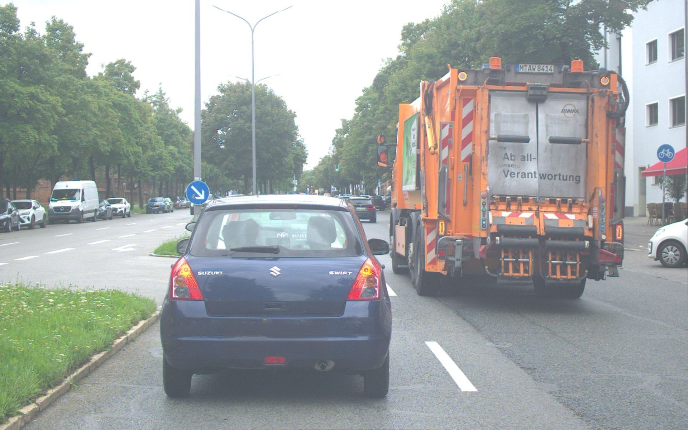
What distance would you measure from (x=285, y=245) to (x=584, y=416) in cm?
247

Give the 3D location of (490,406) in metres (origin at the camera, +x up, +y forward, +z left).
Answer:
(-1.40, 8.88, -1.07)

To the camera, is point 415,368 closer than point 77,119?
Yes

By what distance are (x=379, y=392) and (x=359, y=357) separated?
0.44m

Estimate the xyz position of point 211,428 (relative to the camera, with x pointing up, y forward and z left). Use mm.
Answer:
(-1423, 8094, 859)

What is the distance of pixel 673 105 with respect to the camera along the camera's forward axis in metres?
55.6

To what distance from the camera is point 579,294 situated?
17902mm

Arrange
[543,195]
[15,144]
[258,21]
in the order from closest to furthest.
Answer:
[543,195]
[258,21]
[15,144]

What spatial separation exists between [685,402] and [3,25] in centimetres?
5612

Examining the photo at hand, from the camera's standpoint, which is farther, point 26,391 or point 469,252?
point 469,252

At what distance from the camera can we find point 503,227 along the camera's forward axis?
14942 mm

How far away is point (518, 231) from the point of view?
50.2 feet

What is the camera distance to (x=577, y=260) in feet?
49.8

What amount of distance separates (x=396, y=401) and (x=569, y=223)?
22.7 ft

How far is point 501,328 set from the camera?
1406 cm

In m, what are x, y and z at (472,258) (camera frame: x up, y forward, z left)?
(-0.61, 15.65, -1.66)

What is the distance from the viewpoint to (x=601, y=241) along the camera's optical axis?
15.6 m

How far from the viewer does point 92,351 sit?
10077 millimetres

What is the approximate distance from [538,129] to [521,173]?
611mm

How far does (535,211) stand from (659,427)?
726 cm

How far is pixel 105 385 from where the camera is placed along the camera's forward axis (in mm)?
9564

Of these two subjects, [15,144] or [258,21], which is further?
[15,144]

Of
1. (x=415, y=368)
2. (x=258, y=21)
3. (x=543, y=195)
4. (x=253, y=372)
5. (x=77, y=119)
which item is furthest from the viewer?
(x=77, y=119)
